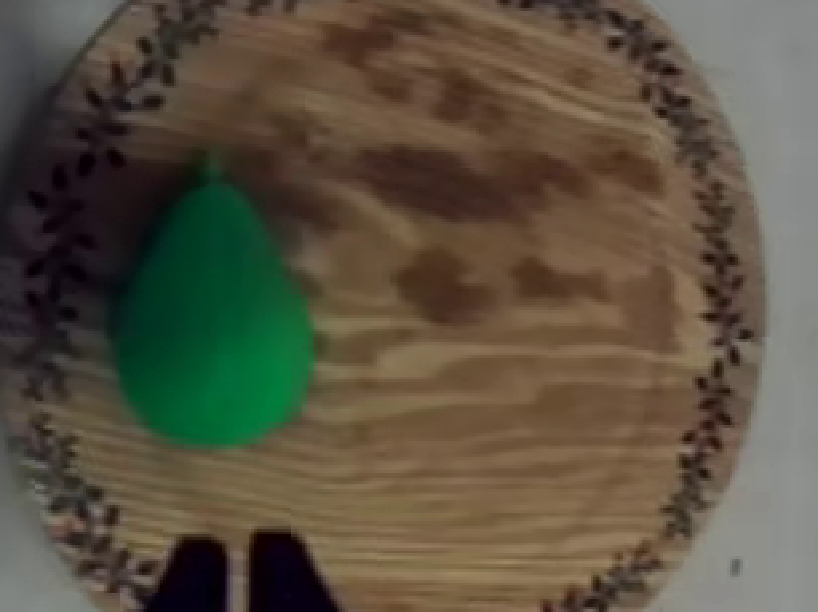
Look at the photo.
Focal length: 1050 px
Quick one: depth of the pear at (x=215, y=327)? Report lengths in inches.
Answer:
11.9 in
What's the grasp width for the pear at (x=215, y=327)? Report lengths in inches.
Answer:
2.3 in
